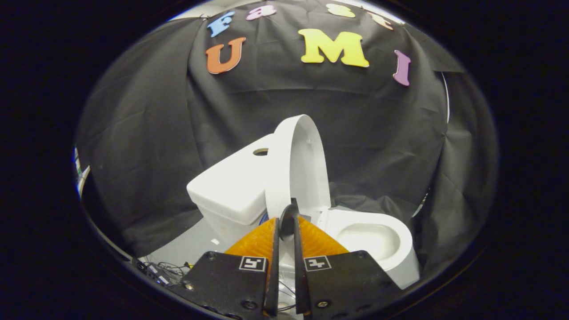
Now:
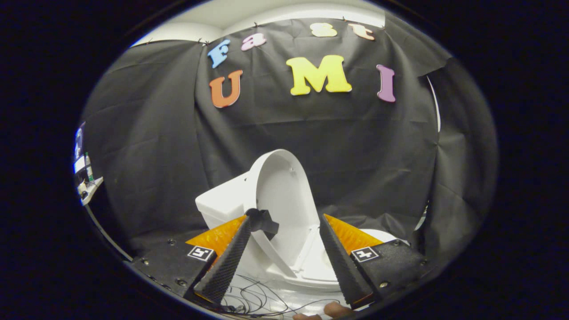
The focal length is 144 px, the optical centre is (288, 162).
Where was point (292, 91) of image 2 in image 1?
[303, 58]
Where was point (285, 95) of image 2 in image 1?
[294, 62]
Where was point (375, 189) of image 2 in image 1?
[378, 169]
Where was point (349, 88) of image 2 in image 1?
[366, 64]
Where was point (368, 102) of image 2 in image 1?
[383, 81]
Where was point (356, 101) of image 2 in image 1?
[371, 78]
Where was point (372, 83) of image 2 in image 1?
[388, 65]
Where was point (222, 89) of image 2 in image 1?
[219, 55]
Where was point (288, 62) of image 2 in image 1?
[300, 31]
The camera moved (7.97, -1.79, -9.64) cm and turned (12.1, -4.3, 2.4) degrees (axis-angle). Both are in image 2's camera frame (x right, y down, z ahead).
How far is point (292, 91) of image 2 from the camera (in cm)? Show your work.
Same point in image 1: (303, 58)
Lens distortion: too large to triangulate
Depth by eye ≈ 81.5 cm
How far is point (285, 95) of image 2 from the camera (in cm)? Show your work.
Same point in image 1: (294, 62)
Lens distortion: too large to triangulate
Depth by eye ≈ 85.5 cm
